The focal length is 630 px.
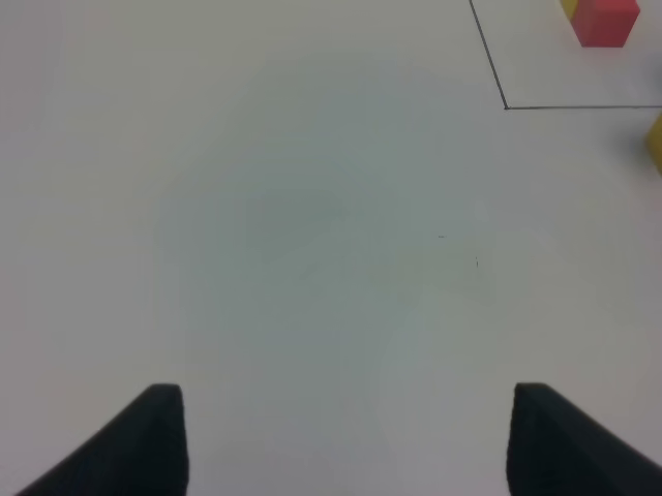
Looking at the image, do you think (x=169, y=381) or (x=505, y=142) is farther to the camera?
(x=505, y=142)

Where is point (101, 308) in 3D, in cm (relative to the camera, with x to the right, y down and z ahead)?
(-14.0, 3.9, 39.0)

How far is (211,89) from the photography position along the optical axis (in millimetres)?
512

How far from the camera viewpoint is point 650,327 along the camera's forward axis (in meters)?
0.396

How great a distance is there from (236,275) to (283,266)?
31 millimetres

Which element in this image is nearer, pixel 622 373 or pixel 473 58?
pixel 622 373

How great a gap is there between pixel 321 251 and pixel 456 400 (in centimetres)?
13.0

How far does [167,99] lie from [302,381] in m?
0.264

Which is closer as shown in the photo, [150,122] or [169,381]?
[169,381]

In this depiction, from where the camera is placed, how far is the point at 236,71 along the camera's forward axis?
20.69 inches

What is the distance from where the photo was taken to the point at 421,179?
1.517ft

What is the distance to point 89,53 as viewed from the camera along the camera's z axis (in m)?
0.533

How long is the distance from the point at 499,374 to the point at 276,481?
0.142 metres

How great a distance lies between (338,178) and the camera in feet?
1.510

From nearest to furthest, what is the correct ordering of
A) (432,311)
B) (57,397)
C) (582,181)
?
(57,397) → (432,311) → (582,181)

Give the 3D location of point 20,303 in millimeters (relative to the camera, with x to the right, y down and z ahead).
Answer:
(-190, 36, 390)

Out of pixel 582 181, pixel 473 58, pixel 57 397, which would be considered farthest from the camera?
pixel 473 58

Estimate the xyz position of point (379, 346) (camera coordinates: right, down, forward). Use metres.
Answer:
(0.030, 0.062, 0.381)

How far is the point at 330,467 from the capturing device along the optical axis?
1.110 ft

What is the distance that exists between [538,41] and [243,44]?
0.259 meters

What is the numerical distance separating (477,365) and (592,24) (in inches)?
13.55

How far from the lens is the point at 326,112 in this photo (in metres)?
0.501

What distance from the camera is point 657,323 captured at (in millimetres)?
398
